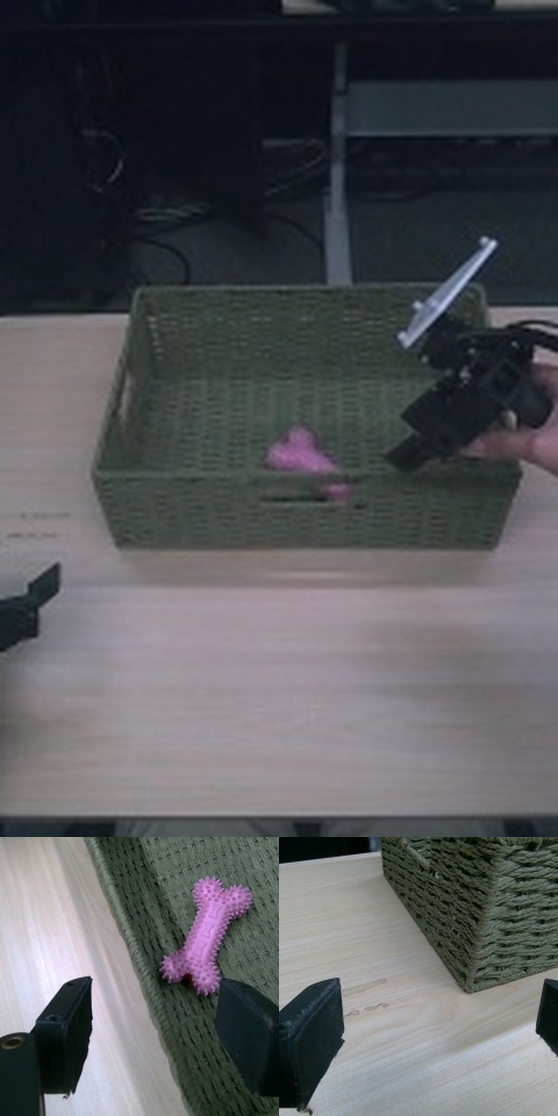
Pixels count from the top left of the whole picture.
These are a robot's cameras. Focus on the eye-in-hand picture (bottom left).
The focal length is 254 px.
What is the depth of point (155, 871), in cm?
29.6
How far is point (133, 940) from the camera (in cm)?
15.4
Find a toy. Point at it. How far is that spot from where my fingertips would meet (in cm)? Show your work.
Where the fingertips would meet: pixel (150, 991), depth ≈ 11.2 cm
Toy: pixel (206, 942), depth ≈ 23.9 cm
Forward = object depth - fingertip depth = 23.9 - 11.2 = 12.7 cm
Right of the fingertips ≈ 6.4 cm
Down from the fingertips ≈ -3.9 cm
Distance = √(forward² + right² + down²) = √(12.7² + 6.4² + (-3.9)²) = 14.7 cm
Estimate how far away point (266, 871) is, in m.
0.278
